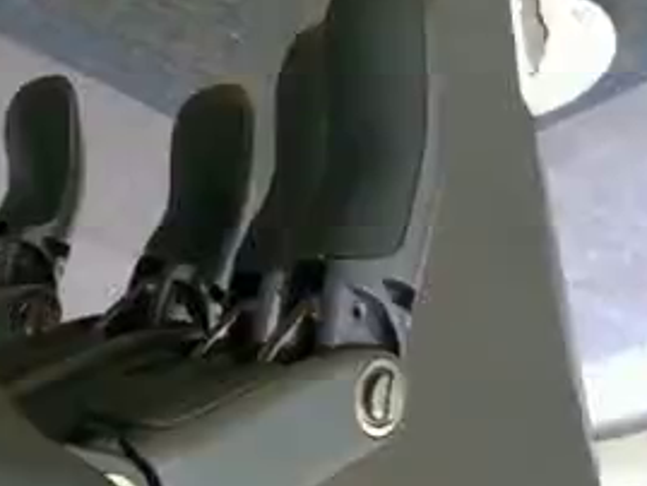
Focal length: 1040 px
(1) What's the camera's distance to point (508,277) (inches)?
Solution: 31.8
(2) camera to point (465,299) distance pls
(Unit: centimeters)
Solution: 77.7
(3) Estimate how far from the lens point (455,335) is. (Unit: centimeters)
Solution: 75.7
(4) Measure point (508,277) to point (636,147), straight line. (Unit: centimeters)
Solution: 114.0
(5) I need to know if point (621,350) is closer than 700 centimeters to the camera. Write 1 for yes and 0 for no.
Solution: 1
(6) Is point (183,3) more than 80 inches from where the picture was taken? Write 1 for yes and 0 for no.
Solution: 0
